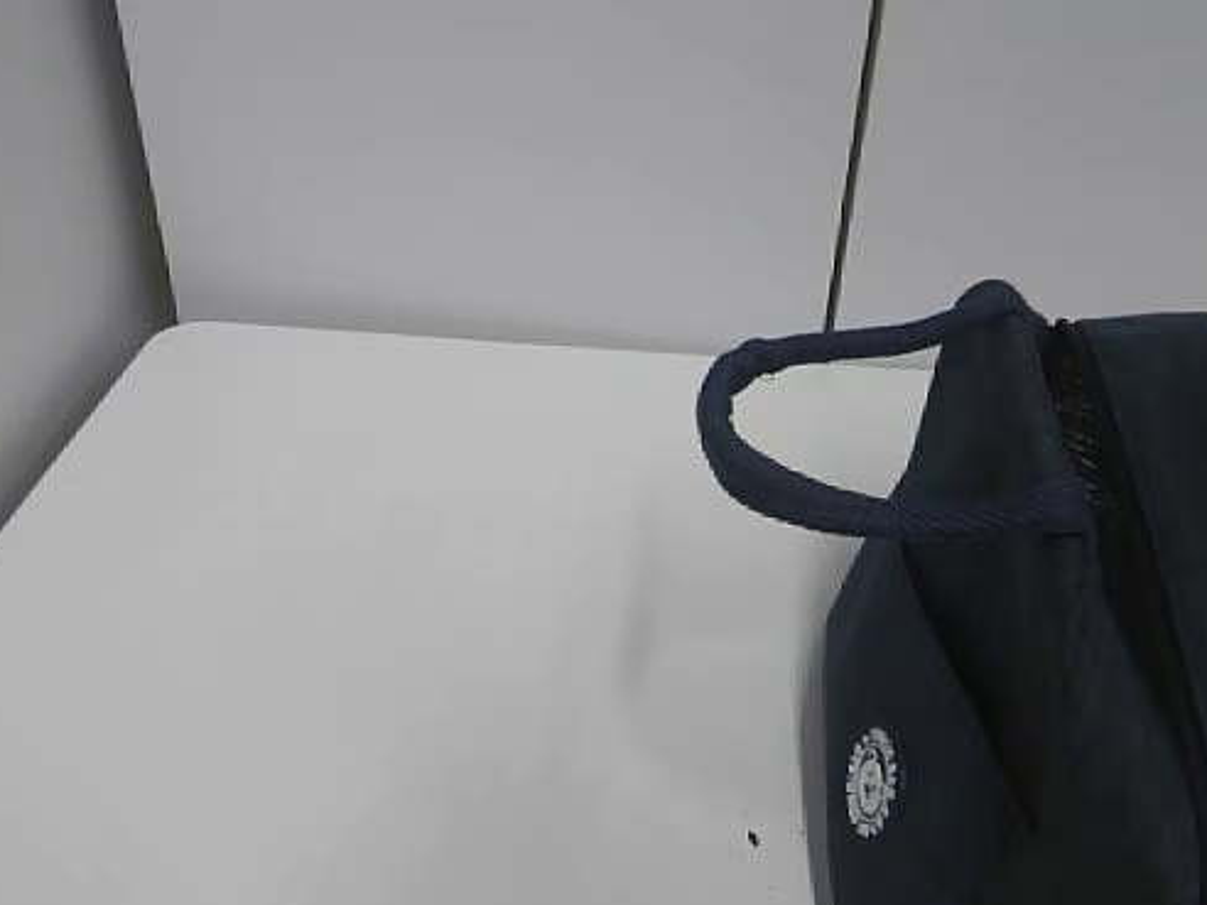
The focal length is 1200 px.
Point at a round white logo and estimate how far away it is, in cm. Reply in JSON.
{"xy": [872, 766], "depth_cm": 43.7}
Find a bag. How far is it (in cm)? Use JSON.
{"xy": [1112, 673], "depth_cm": 32.6}
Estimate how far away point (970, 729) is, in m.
0.37
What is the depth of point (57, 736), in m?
0.51
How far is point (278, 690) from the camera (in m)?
0.53
